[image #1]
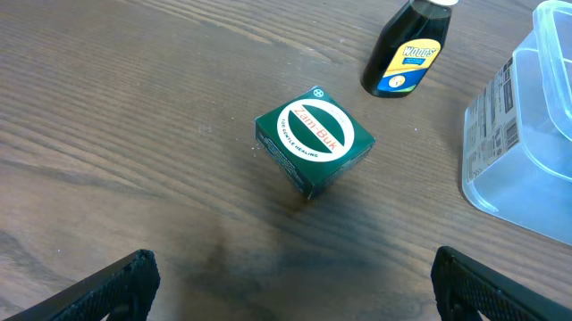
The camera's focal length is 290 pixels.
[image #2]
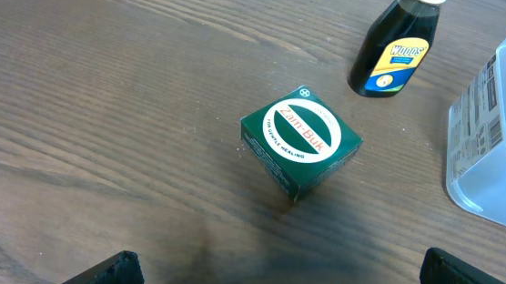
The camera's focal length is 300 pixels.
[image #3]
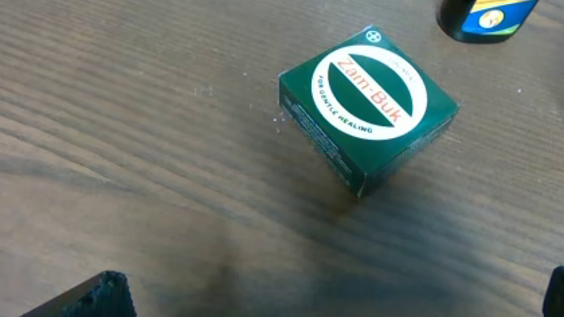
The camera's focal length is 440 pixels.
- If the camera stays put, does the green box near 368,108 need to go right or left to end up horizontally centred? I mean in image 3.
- Left
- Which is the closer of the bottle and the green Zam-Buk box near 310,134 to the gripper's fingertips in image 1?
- The green Zam-Buk box
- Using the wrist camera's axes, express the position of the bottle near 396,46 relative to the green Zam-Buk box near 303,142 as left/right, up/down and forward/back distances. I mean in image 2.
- Right by 7.3 cm / up by 7.5 cm / forward by 2.0 cm
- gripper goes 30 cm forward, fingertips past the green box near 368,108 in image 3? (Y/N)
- Y
